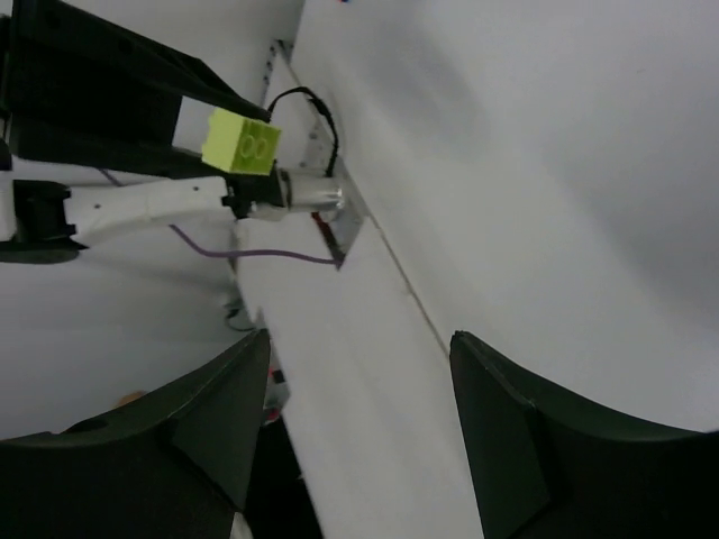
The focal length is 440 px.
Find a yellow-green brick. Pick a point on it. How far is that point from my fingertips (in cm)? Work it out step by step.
Where the fingertips would meet: at (359, 339), depth ≈ 14.9 cm
Yellow-green brick: at (240, 145), depth ≈ 25.1 cm
Forward = object depth - fingertip depth = 25.1 - 14.9 = 10.2 cm
Right of the fingertips ≈ -6.9 cm
Down from the fingertips ≈ -9.5 cm
Total distance = sqrt(forward^2 + right^2 + down^2) = sqrt(10.2^2 + (-6.9)^2 + (-9.5)^2) = 15.6 cm
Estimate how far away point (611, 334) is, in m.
0.34
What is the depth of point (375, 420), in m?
0.65
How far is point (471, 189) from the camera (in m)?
0.44
